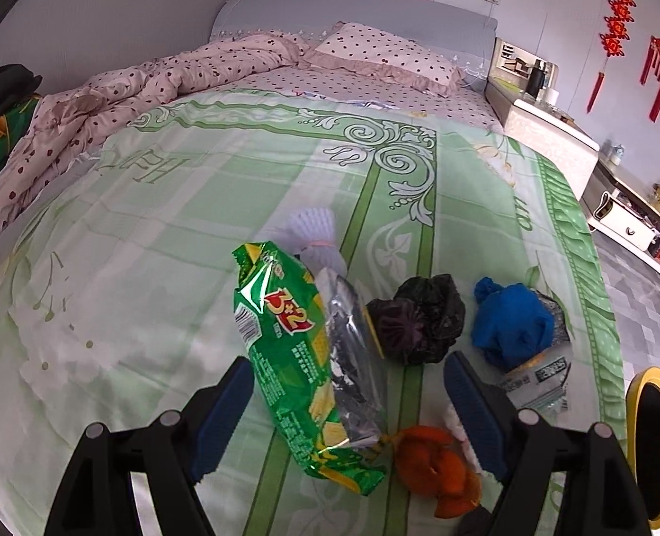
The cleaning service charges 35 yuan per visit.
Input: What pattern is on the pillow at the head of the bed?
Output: Dark dots on pale pink
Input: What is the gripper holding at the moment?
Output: The gripper isn't holding anything; its jaws are open.
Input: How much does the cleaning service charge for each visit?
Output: The cleaning service charges 35 yuan per visit.
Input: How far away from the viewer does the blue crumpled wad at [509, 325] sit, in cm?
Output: 21.1 cm.
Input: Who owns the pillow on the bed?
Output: The photo can't tell us who owns the pillow.
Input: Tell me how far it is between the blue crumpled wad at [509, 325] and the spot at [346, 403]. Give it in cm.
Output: 16.6 cm.
